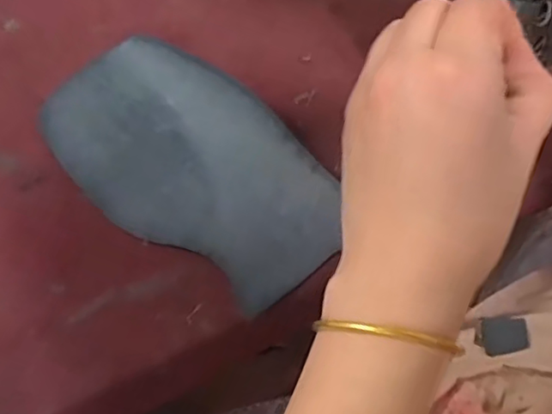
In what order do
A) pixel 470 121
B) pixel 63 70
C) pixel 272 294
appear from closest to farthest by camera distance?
1. pixel 470 121
2. pixel 272 294
3. pixel 63 70

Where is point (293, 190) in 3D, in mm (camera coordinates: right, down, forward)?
(10, -10, 358)

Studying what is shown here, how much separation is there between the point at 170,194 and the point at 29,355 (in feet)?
0.396

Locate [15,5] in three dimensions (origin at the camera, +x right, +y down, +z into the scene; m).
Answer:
(-0.176, -0.136, 0.405)

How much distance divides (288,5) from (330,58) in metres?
0.047

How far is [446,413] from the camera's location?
0.374 m

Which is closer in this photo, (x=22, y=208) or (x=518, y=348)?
(x=22, y=208)

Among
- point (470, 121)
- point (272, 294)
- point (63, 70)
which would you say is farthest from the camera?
point (63, 70)

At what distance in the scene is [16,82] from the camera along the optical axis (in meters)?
0.389

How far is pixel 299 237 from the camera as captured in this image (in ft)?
1.160

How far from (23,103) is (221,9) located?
0.468 ft

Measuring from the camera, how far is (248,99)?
0.365 m

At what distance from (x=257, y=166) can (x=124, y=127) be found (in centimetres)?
9.0

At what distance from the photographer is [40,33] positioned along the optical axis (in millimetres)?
400

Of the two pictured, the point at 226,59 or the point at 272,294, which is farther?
the point at 226,59

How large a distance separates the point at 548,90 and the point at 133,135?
0.246 meters

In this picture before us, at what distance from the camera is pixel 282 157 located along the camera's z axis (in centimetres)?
36.0

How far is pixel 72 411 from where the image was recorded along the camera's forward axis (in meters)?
0.337

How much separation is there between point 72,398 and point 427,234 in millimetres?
232

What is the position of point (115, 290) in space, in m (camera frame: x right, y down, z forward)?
(-0.094, 0.049, 0.351)

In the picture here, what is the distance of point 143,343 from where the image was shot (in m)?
0.343

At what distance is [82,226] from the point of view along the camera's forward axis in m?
0.361

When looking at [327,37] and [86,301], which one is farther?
[327,37]
